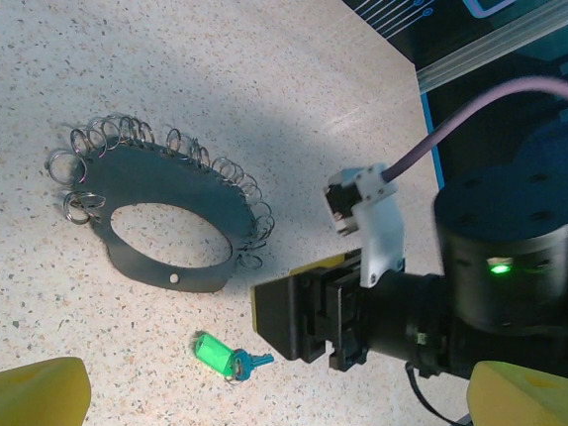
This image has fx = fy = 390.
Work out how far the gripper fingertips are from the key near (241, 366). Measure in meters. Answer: approx. 0.253 meters
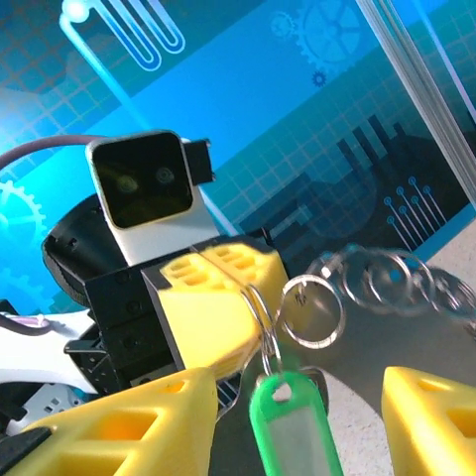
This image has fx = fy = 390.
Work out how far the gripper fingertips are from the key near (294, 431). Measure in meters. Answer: approx. 0.044 meters
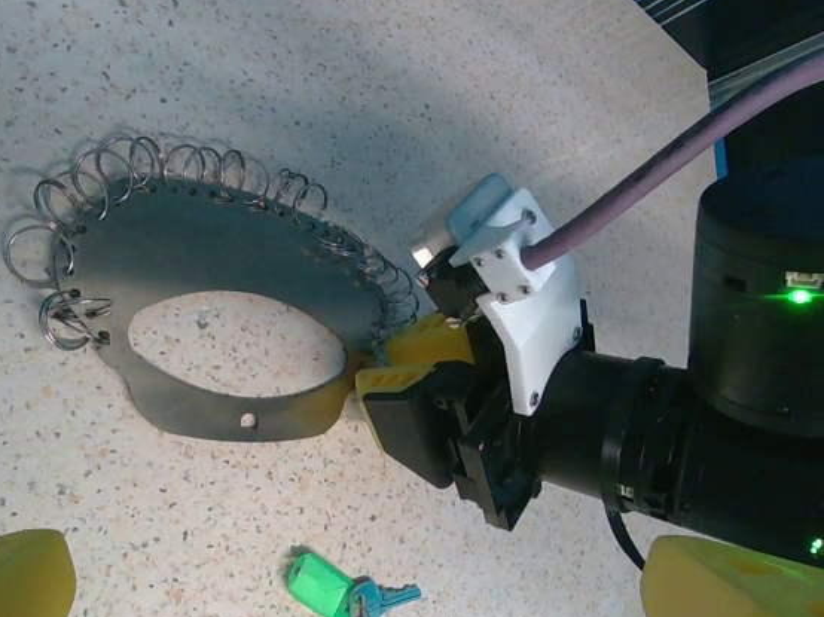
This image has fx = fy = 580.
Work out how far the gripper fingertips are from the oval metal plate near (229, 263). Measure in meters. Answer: approx. 0.203 meters
